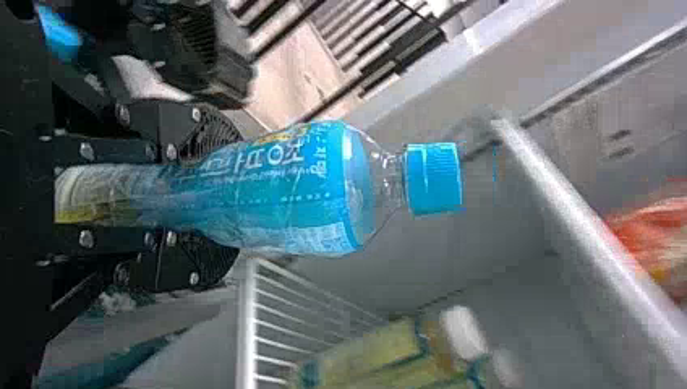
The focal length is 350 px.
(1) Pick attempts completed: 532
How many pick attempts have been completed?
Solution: A total of 532 pick attempts have been completed.
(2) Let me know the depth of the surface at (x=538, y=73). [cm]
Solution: 28.5
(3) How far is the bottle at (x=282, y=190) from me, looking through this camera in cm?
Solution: 11.1
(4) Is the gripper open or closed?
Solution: The gripper is closed around the object that it is holding.
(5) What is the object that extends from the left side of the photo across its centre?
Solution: It is a plastic bottle with a blue label and a blue cap.
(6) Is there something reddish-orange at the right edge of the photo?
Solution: Yes, a reddish-orange item is visible at the right edge.
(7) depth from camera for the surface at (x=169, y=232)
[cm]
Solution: 13.5
